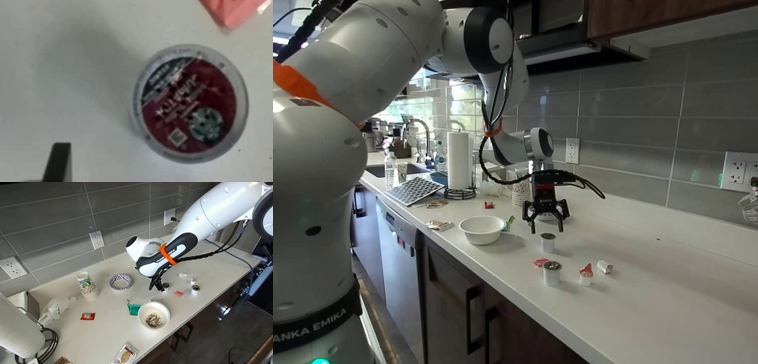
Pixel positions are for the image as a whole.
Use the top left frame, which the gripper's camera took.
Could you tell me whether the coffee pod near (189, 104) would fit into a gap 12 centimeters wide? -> Yes.
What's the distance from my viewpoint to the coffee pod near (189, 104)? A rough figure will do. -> 0.16 meters.
